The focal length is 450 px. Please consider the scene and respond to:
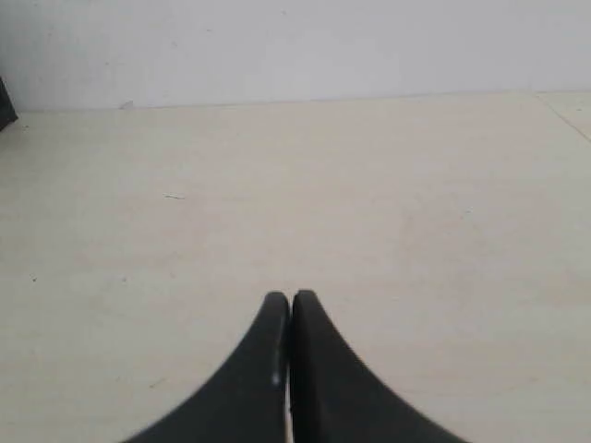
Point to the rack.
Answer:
(5, 107)

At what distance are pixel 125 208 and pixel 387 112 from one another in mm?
367

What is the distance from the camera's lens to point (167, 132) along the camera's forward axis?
1.983 ft

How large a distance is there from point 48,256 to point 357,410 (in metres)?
0.41

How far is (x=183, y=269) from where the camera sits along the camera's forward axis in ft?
1.26

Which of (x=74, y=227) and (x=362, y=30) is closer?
(x=74, y=227)

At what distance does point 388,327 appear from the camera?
327mm

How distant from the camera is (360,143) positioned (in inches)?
21.95

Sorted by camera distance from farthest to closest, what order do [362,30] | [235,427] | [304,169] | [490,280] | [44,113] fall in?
[44,113] > [362,30] > [304,169] > [490,280] > [235,427]

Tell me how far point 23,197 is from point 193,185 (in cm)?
17.8

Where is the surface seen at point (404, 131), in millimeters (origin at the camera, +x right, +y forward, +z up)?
(140, 581, 92)

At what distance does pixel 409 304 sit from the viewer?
344 millimetres

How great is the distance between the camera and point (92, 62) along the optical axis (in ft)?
2.05

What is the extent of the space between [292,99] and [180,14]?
185 mm

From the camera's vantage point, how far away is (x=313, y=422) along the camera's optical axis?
0.06m

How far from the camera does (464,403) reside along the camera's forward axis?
278 millimetres

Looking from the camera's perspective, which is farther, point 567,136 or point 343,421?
point 567,136

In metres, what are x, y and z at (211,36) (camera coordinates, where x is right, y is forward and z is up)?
(-0.111, 0.607, 0.222)
